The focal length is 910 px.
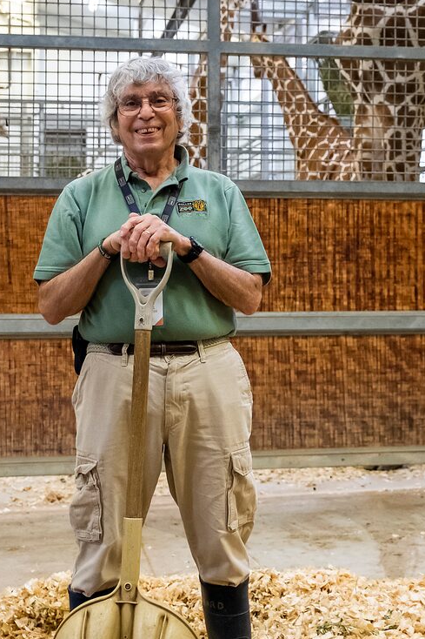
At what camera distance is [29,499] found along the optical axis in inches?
208

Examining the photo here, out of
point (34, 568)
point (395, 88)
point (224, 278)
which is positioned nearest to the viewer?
point (224, 278)

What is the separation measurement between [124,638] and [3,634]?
1.10 metres

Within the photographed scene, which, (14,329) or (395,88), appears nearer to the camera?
(14,329)

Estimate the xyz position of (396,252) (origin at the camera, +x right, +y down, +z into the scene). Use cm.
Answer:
(104, -38, 509)

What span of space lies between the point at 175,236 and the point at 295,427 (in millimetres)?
3010

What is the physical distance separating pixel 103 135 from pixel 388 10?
2234 mm

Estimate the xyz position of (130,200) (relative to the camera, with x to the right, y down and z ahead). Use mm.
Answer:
(-209, -304, 2315)

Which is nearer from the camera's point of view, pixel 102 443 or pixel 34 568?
pixel 102 443

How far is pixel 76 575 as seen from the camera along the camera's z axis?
2355mm

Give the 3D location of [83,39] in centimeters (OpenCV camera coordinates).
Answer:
(-68, -147, 472)

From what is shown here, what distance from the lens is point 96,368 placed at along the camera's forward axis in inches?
92.1

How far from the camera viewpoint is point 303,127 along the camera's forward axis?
20.7ft

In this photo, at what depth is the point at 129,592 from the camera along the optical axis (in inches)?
83.2

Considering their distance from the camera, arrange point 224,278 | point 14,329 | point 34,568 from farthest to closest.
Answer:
point 14,329
point 34,568
point 224,278

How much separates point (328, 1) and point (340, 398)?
2.39m

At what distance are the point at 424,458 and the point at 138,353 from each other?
11.0 ft

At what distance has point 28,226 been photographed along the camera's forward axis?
476cm

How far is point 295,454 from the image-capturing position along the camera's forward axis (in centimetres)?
499

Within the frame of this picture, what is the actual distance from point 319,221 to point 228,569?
2.94 metres

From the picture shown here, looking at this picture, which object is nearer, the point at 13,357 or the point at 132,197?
the point at 132,197

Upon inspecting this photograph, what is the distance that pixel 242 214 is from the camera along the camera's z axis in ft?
7.97

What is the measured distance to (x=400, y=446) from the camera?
5.12 meters
